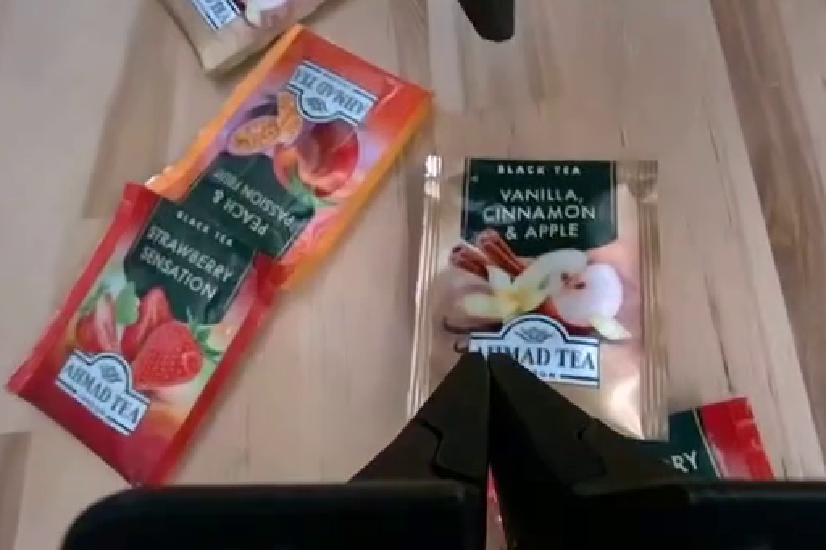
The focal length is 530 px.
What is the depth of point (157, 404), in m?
0.150
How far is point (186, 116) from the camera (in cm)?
18.2
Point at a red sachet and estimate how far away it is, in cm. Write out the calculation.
Location: (128, 368)
Opposite edges: (81, 441), (212, 224)
Size in the image = √((212 - 81)² + (441 - 224)²) = 253 px
Actual size ≈ 7.4 cm
Distance from the camera = focal length · actual size / size in the image = 530 · 7.4 / 253 = 15.5 cm
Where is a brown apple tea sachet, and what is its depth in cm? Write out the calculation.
Location: (539, 247)
Opposite edges: (417, 294), (658, 300)
Size in the image = √((658 - 417)² + (300 - 294)²) = 241 px
Actual size ≈ 6.5 cm
Distance from the camera = focal length · actual size / size in the image = 530 · 6.5 / 241 = 14.3 cm
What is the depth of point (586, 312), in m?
0.134
